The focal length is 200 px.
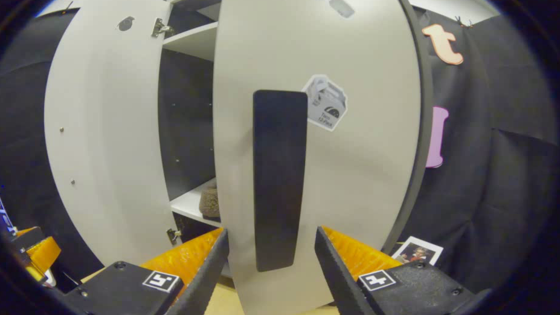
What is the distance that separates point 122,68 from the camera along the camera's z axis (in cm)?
23.2

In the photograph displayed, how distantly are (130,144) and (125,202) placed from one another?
0.13 meters

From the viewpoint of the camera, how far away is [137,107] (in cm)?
29.4

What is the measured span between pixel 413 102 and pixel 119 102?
456 mm

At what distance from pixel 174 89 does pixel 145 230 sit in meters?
0.38

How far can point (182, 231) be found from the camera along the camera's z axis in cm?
44.3

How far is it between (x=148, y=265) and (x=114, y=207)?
295 millimetres

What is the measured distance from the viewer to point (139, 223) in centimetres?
30.8

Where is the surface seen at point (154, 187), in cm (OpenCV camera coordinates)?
(-27.8, 7.8, 35.9)

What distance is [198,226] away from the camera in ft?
1.69

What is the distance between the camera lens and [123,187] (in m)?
0.28

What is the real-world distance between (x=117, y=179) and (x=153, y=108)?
187mm

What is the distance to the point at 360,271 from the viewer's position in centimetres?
8.0

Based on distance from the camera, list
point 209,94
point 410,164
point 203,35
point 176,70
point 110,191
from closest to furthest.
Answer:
1. point 410,164
2. point 110,191
3. point 203,35
4. point 176,70
5. point 209,94

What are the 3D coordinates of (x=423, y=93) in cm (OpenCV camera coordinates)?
(17.2, -8.5, 17.1)

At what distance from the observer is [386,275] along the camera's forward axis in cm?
6.7

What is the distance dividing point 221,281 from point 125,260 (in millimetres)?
334

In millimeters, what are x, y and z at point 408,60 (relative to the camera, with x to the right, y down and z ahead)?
(152, -126, 160)

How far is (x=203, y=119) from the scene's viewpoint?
1.749ft

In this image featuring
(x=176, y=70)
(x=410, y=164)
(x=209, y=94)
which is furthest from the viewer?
(x=209, y=94)

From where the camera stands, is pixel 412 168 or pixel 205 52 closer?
pixel 412 168

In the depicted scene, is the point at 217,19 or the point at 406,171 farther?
the point at 217,19

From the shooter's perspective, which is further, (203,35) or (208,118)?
(208,118)
